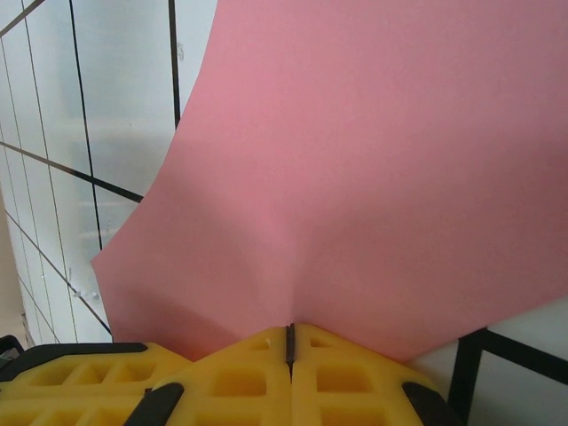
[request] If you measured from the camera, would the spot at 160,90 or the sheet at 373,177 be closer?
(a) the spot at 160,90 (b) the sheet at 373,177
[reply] (b) the sheet at 373,177
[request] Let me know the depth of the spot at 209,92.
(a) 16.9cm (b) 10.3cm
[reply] (b) 10.3cm
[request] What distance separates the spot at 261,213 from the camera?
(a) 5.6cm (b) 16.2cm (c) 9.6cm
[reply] (c) 9.6cm
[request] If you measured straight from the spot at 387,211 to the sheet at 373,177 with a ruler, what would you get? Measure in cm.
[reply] 0.7cm.
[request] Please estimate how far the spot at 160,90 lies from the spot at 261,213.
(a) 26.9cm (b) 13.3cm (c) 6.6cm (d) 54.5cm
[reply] (c) 6.6cm
